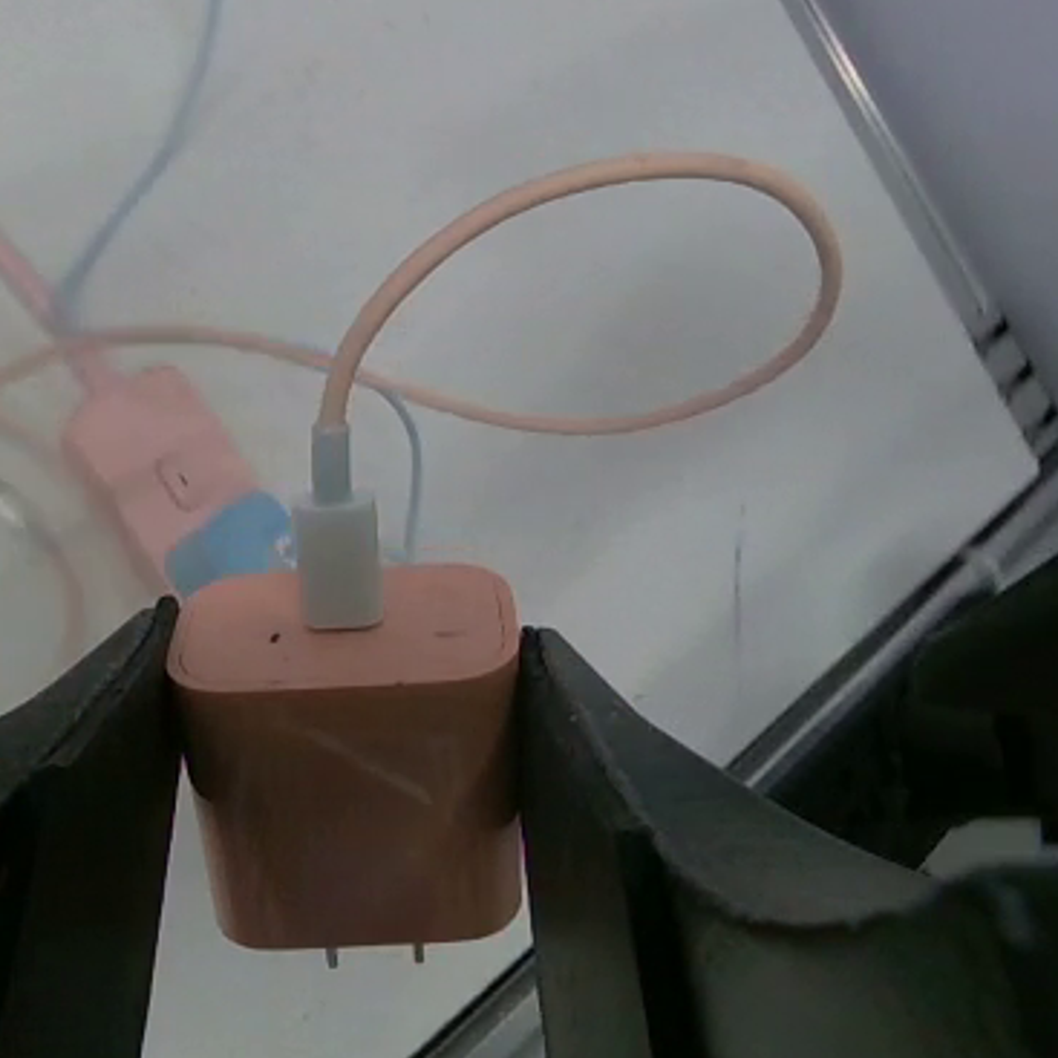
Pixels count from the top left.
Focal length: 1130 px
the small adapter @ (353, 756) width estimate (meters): 0.04
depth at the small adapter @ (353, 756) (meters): 0.13
